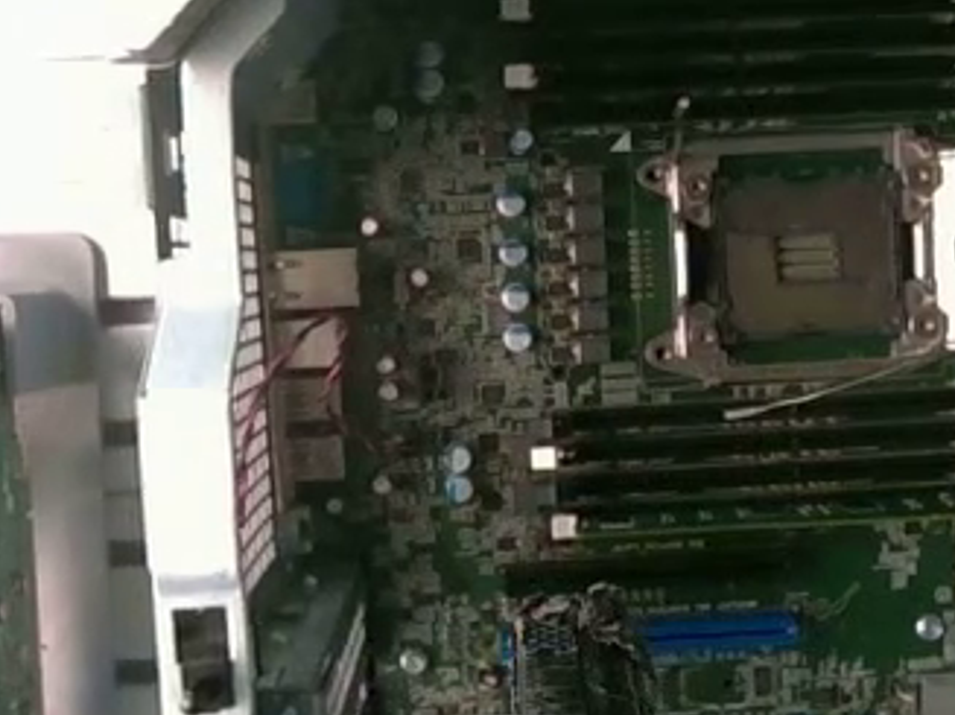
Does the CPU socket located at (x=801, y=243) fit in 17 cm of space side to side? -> Yep
